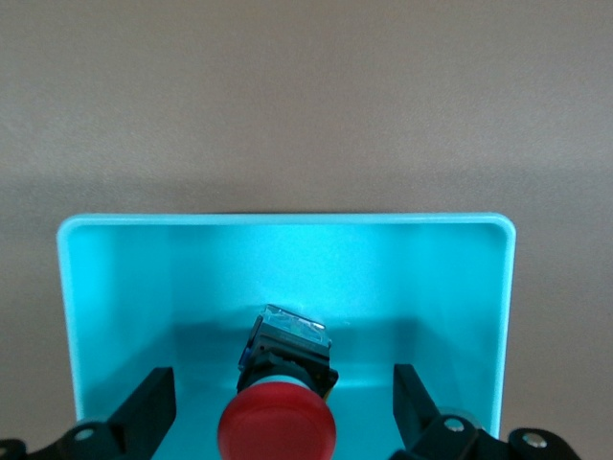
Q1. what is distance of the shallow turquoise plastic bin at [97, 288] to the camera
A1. 13 cm.

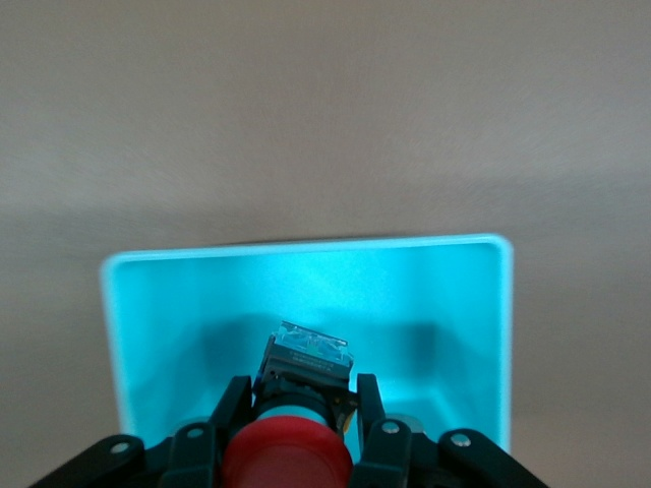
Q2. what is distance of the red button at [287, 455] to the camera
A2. 11 cm.

